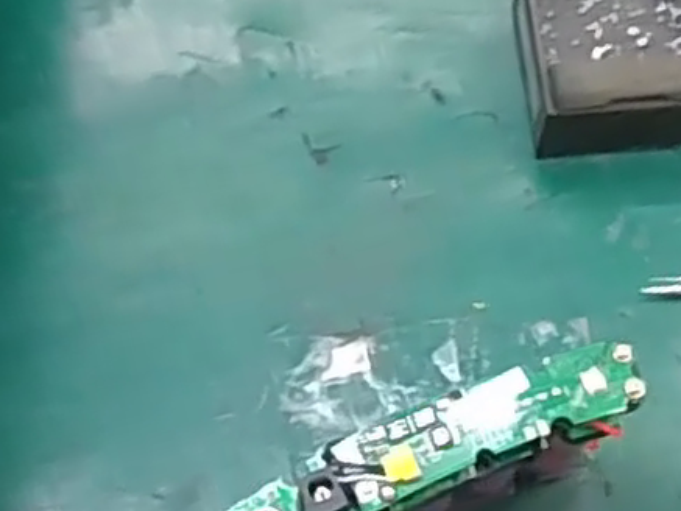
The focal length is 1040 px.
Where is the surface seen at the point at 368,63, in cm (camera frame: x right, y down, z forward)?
(1.2, -7.5, 40.9)

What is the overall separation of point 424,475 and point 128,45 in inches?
9.16

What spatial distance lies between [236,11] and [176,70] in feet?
0.114

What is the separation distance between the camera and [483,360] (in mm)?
360

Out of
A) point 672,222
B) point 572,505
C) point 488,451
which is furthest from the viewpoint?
point 672,222

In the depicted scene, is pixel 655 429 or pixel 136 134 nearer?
pixel 655 429

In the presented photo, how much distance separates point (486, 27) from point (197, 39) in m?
0.113

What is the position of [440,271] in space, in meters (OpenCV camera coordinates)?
(0.036, 0.006, 0.375)

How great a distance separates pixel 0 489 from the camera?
0.353 m

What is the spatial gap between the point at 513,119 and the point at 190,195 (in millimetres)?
124

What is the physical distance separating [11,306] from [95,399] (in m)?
0.047

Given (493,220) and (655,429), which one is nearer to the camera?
(655,429)

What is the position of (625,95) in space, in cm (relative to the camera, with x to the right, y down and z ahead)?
(10.1, -5.7, 35.9)

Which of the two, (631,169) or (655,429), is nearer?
(655,429)

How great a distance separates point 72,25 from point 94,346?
132 millimetres

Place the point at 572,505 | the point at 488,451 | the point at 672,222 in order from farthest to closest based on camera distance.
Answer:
the point at 672,222 → the point at 572,505 → the point at 488,451

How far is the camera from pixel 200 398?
1.181 ft

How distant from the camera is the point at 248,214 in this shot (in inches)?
15.16

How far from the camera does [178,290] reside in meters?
0.375

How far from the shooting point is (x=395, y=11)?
420mm

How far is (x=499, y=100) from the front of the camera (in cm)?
40.0

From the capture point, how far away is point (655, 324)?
0.361 meters

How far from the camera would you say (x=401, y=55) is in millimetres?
409
